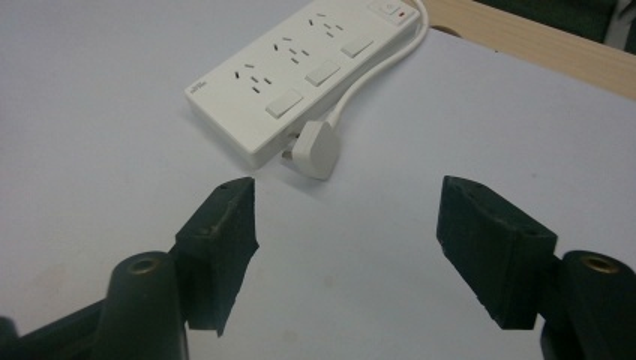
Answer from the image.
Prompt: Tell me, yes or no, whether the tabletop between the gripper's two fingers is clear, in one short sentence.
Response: Yes, the tabletop between the two fingers is clear.

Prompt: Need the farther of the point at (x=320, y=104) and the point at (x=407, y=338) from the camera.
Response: point at (x=320, y=104)

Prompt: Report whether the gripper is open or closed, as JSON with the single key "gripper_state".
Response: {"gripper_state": "open"}

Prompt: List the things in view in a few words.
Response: Power strip, plug and cord, table, gripper fingers

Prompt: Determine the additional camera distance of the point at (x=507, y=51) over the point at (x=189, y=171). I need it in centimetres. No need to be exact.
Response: 8

